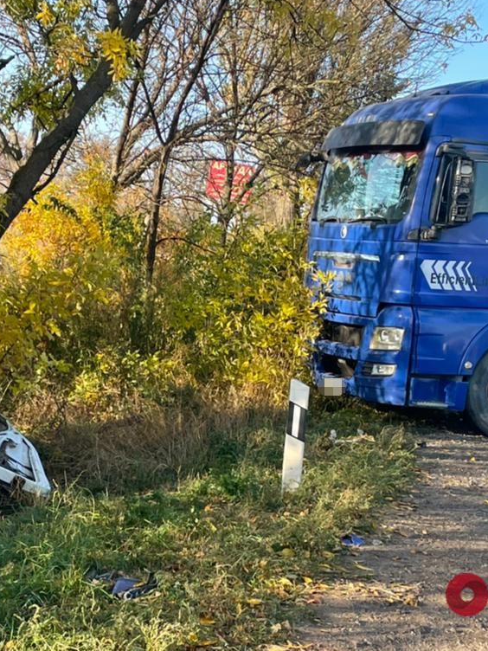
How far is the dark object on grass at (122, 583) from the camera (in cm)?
396.5
